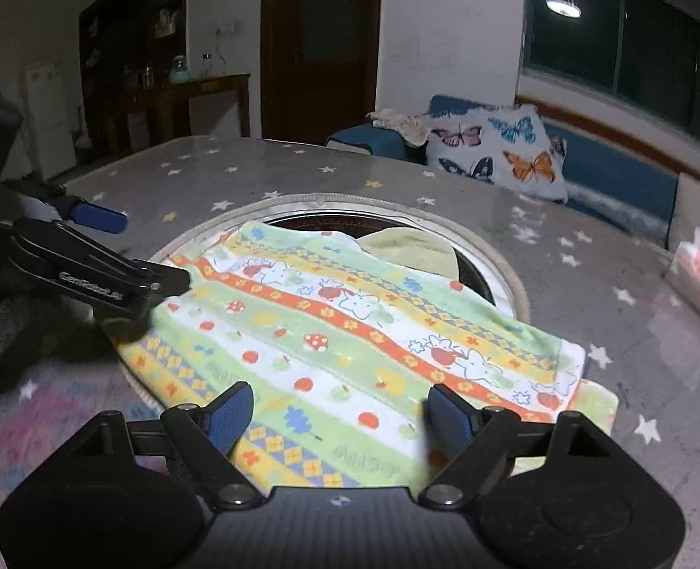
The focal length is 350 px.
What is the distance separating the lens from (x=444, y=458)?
0.430 feet

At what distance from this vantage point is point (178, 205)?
37.2cm

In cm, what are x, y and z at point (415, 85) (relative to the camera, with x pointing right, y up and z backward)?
(36.5, 110.6, -171.8)

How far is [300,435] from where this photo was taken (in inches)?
5.32

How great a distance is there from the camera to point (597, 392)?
0.16 metres

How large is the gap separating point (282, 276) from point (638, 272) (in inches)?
15.52

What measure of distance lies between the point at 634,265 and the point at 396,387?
14.81 inches

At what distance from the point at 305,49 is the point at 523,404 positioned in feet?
8.36

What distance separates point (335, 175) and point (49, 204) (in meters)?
0.35

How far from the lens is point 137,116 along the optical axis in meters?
3.28

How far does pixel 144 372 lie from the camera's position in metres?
0.16

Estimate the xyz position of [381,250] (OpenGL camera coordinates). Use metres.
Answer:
(0.026, 0.028, -0.293)

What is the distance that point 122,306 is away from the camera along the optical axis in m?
0.15

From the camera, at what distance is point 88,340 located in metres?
0.19

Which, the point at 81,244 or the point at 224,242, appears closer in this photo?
the point at 81,244

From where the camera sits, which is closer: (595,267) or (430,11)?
(595,267)

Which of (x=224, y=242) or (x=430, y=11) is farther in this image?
(x=430, y=11)

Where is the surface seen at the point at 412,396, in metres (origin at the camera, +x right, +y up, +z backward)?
(0.029, -0.051, -0.156)

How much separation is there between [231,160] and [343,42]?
196.2cm

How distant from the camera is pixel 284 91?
220.2 centimetres

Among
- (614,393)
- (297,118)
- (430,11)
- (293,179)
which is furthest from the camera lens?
(297,118)

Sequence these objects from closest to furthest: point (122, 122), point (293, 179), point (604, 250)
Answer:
point (604, 250) → point (293, 179) → point (122, 122)

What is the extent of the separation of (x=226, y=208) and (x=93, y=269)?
233mm
